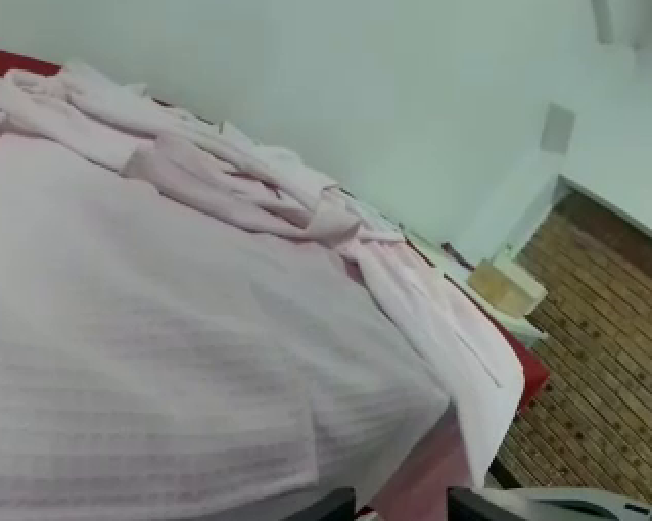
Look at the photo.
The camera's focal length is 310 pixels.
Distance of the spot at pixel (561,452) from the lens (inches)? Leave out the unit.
38.4
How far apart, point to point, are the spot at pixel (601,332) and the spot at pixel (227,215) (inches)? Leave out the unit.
61.3
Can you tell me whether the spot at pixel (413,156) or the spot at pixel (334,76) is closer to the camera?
spot at pixel (334,76)
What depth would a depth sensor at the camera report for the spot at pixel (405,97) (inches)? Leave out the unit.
36.4
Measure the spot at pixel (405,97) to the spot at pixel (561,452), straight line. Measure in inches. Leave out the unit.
64.0
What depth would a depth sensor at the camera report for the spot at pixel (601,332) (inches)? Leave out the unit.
40.3
